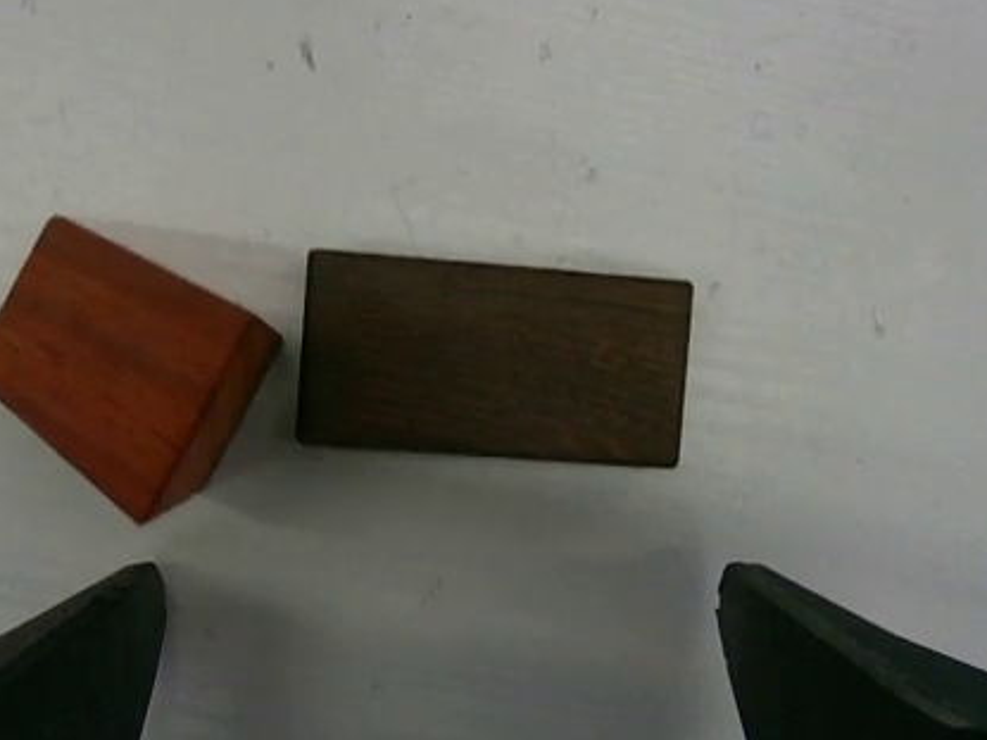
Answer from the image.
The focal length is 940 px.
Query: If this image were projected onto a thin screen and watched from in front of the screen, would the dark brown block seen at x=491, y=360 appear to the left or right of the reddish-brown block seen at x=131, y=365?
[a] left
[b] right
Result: [b] right
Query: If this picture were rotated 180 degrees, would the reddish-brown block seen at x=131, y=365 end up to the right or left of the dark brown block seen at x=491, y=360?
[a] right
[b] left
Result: [a] right
